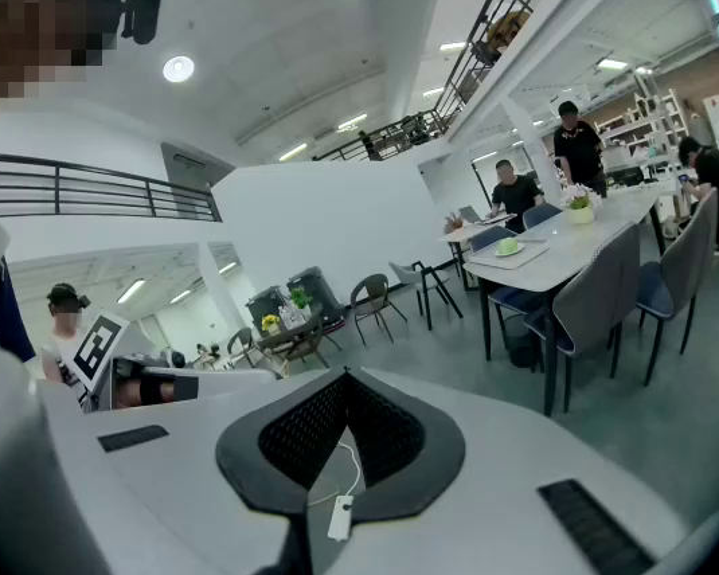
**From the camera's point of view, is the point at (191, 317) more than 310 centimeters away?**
yes

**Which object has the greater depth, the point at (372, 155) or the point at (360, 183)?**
point at (372, 155)

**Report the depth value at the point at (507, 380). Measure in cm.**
103

